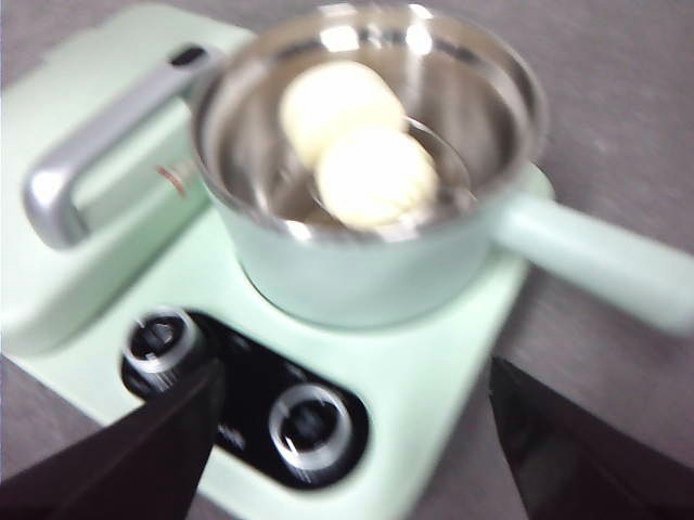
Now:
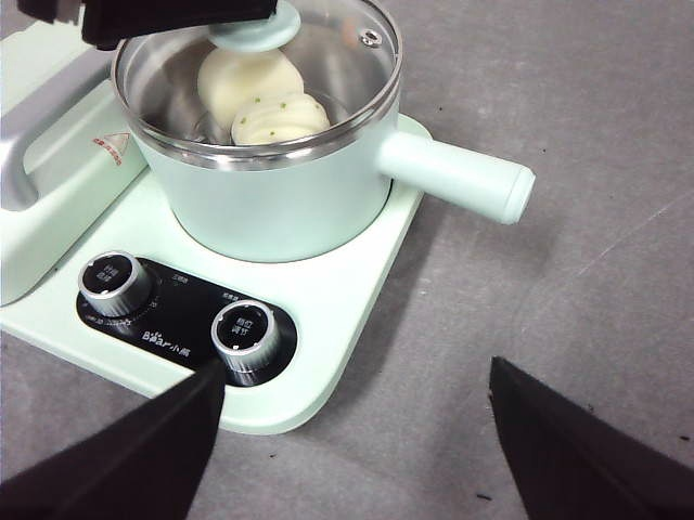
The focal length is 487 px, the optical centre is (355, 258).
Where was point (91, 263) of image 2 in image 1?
[139, 320]
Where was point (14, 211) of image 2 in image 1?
[58, 249]
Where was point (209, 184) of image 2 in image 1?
[285, 253]
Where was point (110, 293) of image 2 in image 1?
[157, 359]
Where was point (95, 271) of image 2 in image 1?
[143, 331]
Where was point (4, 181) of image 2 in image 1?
[50, 216]
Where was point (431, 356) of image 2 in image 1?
hidden
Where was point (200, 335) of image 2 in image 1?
[257, 420]
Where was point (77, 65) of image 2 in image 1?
[143, 84]
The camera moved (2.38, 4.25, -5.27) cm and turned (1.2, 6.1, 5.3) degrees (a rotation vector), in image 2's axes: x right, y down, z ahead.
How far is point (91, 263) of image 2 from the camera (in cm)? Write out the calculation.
Match in image 1: (139, 320)
Lens distortion: small
With the camera's turn undone = (139, 320) rotated by (-1.2, -6.1, -5.3) degrees = (81, 357)
Parallax in y = 357 - 263 = 94 px
Pixels from centre = 357 - 258 = 99 px
Depth = (focal length * move down - pixels from centre * move ahead) / parallax = (487 * 4.25 - 99 * (-5.27)) / 94 = (2069.75 - (-521.73)) / 94 = 2591.48 / 94 = 27.6 cm
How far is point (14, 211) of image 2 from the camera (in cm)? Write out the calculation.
Match in image 1: (58, 249)
Lens distortion: small
With the camera's turn undone = (58, 249) rotated by (-1.2, -6.1, -5.3) degrees = (-17, 291)
Parallax in y = 291 - 211 = 80 px
Pixels from centre = 291 - 258 = 33 px
Depth = (focal length * move down - pixels from centre * move ahead) / parallax = (487 * 4.25 - 33 * (-5.27)) / 80 = (2069.75 - (-173.91)) / 80 = 2243.66 / 80 = 28.0 cm
